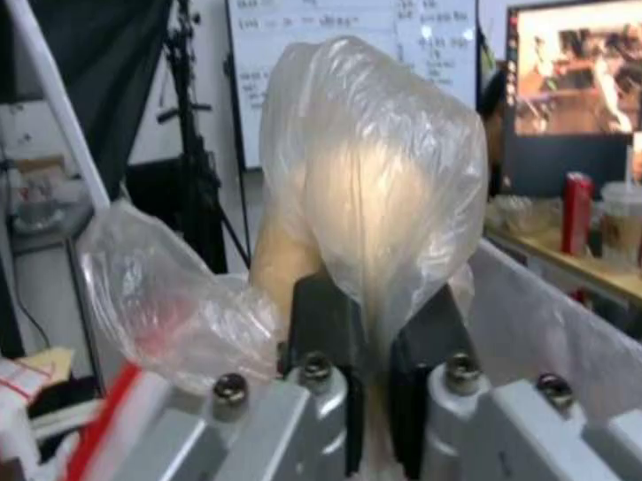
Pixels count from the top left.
From the camera's point of view, is the spot at x=334, y=215 more than 200mm away? No.
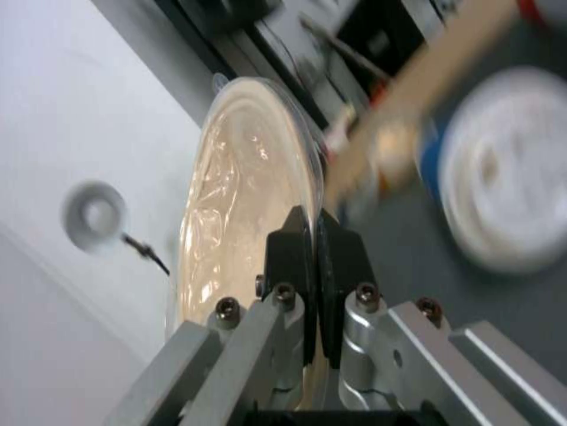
From the camera's point of view, is the spot at x=538, y=171 more than 300mm away? No.
